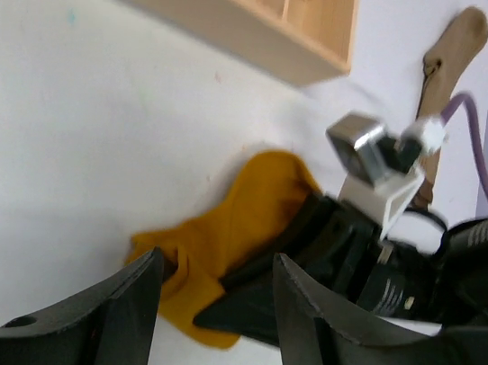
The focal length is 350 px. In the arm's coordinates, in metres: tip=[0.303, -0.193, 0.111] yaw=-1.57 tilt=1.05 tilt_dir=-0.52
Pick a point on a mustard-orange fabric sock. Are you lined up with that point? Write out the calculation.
Mustard-orange fabric sock: at (207, 246)
Where the gripper would land if it went straight down: (120, 240)
Gap right in the picture ≈ 0.057 m
Gap up in the picture ≈ -0.006 m
Picture right, in the arm's axes = (cos(yaw), sin(yaw)) = (cos(-1.57), sin(-1.57)) = (0.001, -1.000)
Picture up, in the arm's axes = (-sin(yaw), cos(yaw)) = (1.000, 0.001)
Move = gap right · picture right + gap up · picture up = 0.057 · (0.001, -1.000) + (-0.006) · (1.000, 0.001) = (-0.006, -0.057) m
New position = tip + move = (0.303, -0.193) + (-0.006, -0.057) = (0.297, -0.250) m
Length of the move = √((-0.006)² + (-0.057)²) = 0.057 m
Lined up (within 0.02 m)? 0.057 ≥ 0.02, so no
